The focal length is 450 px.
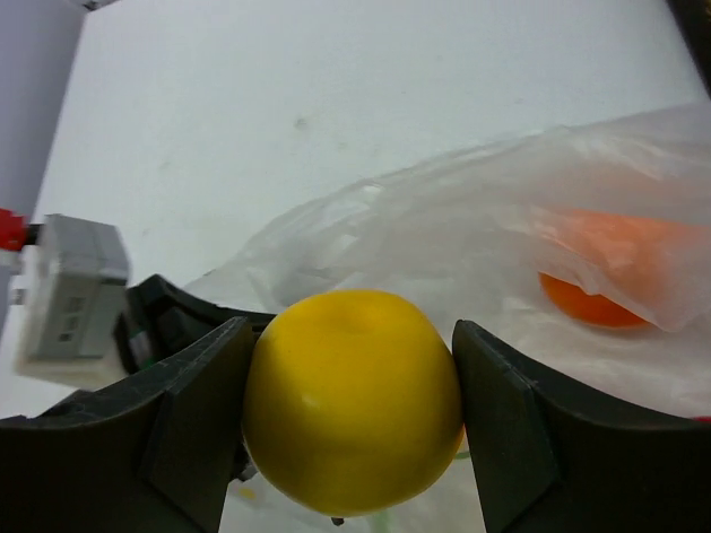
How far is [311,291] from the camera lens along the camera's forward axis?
1.209ft

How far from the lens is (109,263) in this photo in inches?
6.25

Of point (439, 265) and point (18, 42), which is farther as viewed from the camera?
point (18, 42)

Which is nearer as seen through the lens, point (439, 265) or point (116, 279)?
point (116, 279)

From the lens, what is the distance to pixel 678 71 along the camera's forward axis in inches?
10.81

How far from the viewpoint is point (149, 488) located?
7.4cm

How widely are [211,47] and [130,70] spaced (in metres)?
0.161

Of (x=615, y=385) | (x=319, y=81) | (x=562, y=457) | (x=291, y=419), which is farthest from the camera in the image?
(x=319, y=81)

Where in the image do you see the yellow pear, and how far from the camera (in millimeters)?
(347, 368), 113 millimeters

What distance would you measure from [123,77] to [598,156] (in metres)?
0.611

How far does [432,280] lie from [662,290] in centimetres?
14.0

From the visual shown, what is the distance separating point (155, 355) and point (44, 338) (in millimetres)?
45

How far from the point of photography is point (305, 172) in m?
0.405

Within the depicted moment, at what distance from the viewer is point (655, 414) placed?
69 millimetres

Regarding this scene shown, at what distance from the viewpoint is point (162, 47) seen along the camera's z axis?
1.901 ft

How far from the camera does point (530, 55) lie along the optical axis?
0.321 m

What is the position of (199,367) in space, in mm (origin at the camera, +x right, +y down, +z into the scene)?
(-35, 23, 99)

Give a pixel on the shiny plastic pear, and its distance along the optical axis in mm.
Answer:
[350,398], 109 mm

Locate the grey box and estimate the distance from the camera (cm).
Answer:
[68,291], 15.0 cm

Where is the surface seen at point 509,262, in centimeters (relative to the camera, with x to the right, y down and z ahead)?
(10.4, -0.3, 30.1)

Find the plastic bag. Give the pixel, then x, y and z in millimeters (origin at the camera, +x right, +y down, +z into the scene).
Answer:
(480, 223), at (88, -31, 314)
